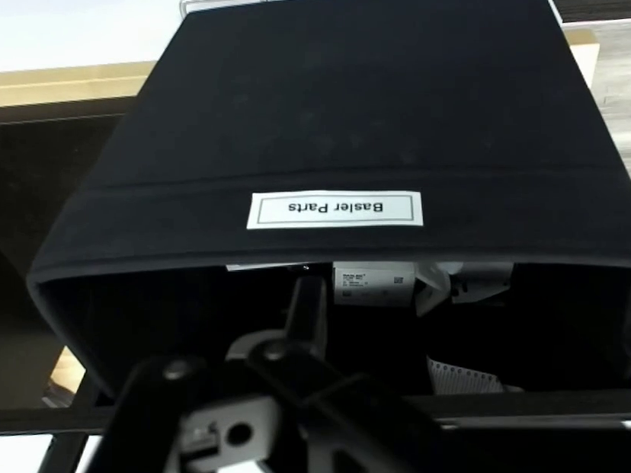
- i need the depth for point (82,82)
A: 121 centimeters B: 65 centimeters
- B
- What's the range from the camera to point (490,423)?
A: 237 centimeters B: 31 centimeters C: 62 centimeters D: 121 centimeters
- B
- Point (177,445) is how far from the camera?
A: 9 centimeters B: 16 centimeters C: 5 centimeters
- A
- How far from the camera would you say point (565,415) is?
A: 44 centimeters B: 21 centimeters C: 64 centimeters D: 31 centimeters
- D
- How far away does point (52,132) sit from the point where this was shot?
A: 312 centimeters B: 30 centimeters C: 143 centimeters D: 66 centimeters
- D
- Who is nearer to the camera, point (555,218) or point (51,304)?
A: point (555,218) B: point (51,304)
- A
- Roughly how far is point (490,423) from point (82,82) in the actual scene?
A: 56 centimeters B: 130 centimeters C: 86 centimeters
- A
